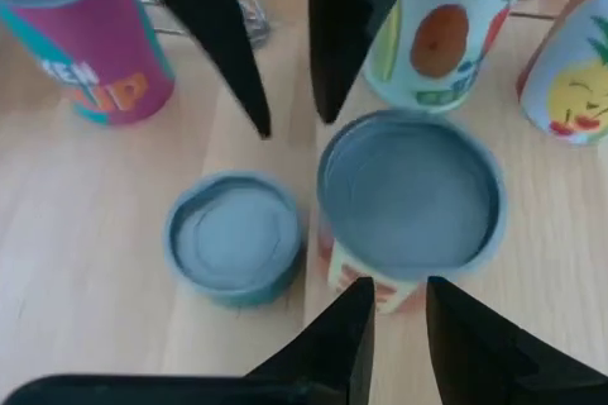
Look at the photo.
1. Suppose a gust pushed the pink can @ (105,65) leftward in the camera's view. Would that bring it nearer to the shorter teal can @ (233,236) side to side?
no
2. Sorting by position in the frame with the highest in the image listed first, which of the pink can @ (105,65) or the shorter teal can @ (233,236) comes first?
the pink can
3. Is the pink can @ (105,65) in the direction the gripper goes when it moves left in the camera image?
yes
